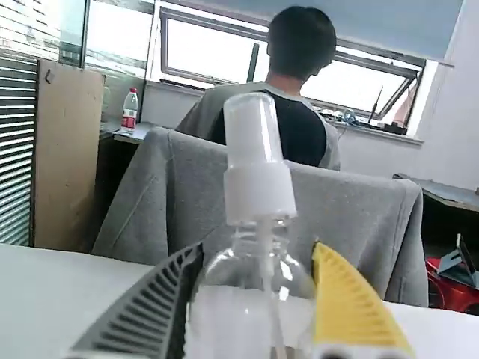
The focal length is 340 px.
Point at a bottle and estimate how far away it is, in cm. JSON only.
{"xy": [130, 105], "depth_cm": 149.9}
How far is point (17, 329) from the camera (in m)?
0.33
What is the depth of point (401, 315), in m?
0.50
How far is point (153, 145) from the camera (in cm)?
51.9
